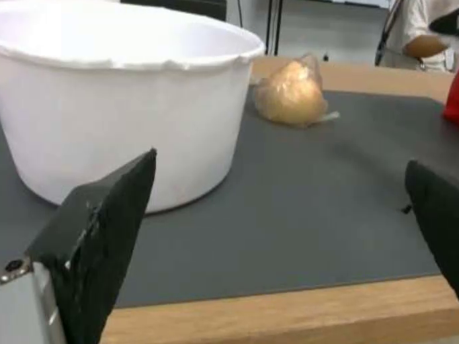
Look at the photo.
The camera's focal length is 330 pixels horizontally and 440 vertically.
What's the real length of the plastic-wrapped bun at [289, 97], longest dimension? Answer: 9.0 cm
the depth at the plastic-wrapped bun at [289, 97]? Answer: 42.3 cm
